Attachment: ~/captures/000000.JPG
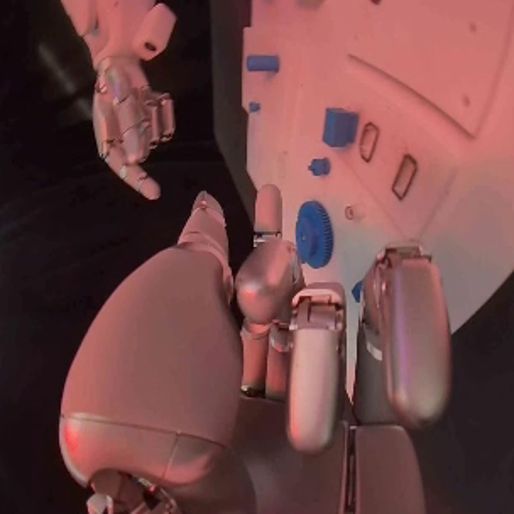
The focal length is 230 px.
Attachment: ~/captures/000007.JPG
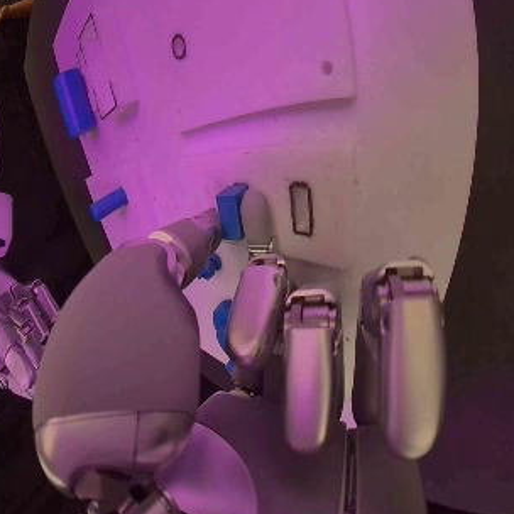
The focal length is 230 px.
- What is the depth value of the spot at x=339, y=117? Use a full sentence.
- In this image, the depth of the spot at x=339, y=117 is roughly 0.095 m.
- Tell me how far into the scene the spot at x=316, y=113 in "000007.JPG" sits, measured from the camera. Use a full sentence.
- The range from the camera to the spot at x=316, y=113 in "000007.JPG" is 0.099 m.
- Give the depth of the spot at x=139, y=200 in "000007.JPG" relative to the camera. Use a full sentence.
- The distance from the camera to the spot at x=139, y=200 in "000007.JPG" is 0.203 m.
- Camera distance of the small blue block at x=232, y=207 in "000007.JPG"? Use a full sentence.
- The depth of the small blue block at x=232, y=207 in "000007.JPG" is 0.122 m.
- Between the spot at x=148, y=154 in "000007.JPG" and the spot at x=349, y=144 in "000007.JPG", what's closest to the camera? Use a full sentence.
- Between the spot at x=148, y=154 in "000007.JPG" and the spot at x=349, y=144 in "000007.JPG", the one that comes first in depth is the spot at x=349, y=144 in "000007.JPG".
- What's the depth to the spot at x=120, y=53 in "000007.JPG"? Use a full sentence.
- Looking through the camera, the spot at x=120, y=53 in "000007.JPG" is about 0.125 m away.
